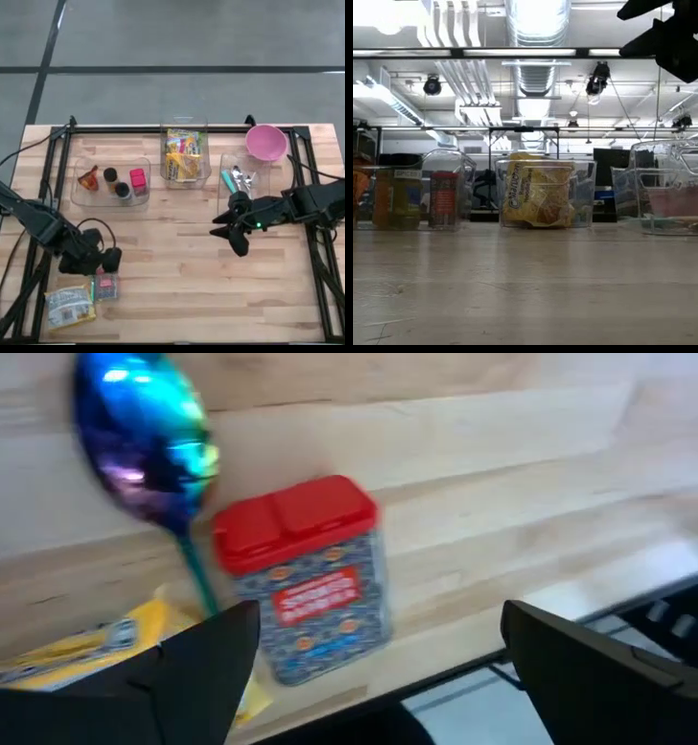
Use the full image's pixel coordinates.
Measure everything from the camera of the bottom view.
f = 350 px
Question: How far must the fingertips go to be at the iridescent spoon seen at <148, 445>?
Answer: 9.9 cm.

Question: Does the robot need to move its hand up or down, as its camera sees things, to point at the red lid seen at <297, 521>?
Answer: It's up.

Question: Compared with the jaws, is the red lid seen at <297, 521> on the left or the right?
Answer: Left, I think.

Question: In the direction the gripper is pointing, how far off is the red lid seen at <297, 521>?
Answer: Something like 3.5 cm.

